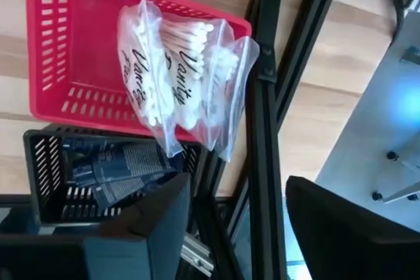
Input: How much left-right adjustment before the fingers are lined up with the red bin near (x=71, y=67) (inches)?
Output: left: 6 inches
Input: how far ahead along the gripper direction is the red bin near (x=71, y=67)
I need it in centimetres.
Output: 14 centimetres
